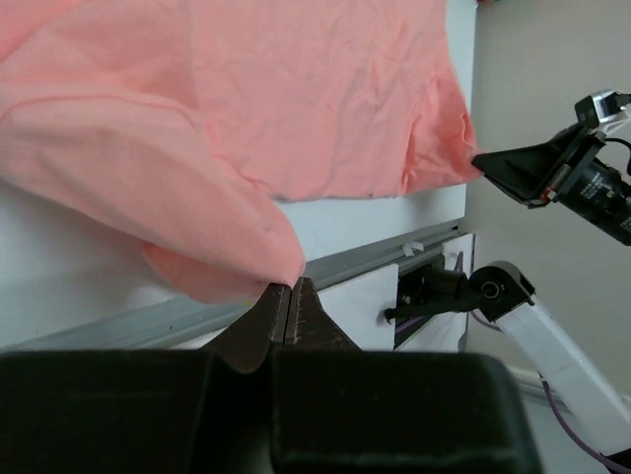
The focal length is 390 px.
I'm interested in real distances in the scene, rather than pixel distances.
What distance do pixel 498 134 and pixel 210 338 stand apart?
717 millimetres

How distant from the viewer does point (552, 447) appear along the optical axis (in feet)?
2.47

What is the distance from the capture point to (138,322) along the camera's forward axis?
9.13 inches

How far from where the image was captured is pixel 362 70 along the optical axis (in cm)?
40.3

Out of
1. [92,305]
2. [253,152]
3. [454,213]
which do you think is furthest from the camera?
[454,213]

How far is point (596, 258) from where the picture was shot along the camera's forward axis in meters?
0.69

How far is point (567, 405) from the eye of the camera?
0.47 m

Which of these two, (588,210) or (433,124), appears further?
(433,124)

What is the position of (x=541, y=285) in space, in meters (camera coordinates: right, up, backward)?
(0.458, -0.088, -0.751)

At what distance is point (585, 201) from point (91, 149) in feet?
1.63

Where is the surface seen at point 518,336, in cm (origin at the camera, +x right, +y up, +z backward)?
(27.5, -12.5, -50.3)

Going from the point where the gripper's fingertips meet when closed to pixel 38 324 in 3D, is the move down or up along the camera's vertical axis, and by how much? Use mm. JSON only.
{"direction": "down", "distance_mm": 24}

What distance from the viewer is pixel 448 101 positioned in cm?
53.5

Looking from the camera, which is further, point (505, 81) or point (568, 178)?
point (505, 81)

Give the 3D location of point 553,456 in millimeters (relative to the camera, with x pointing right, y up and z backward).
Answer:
(484, -425, -754)

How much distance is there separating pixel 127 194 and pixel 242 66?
159 millimetres

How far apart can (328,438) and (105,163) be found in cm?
16.1

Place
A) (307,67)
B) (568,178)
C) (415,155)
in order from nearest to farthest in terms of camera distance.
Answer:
(307,67) → (568,178) → (415,155)

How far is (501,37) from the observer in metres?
0.74

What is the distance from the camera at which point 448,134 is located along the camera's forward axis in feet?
1.68

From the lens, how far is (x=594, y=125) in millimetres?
445

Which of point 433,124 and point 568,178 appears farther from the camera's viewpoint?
point 433,124

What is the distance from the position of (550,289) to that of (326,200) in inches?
23.37

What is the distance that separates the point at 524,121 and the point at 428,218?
1.028 feet

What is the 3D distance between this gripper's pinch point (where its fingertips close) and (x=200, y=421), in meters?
0.11

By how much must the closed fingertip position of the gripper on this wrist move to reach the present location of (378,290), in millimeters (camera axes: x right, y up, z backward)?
(93, -46, -336)

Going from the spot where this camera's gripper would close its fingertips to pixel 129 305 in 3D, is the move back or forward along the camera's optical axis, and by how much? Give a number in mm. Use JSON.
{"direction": "forward", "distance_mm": 75}
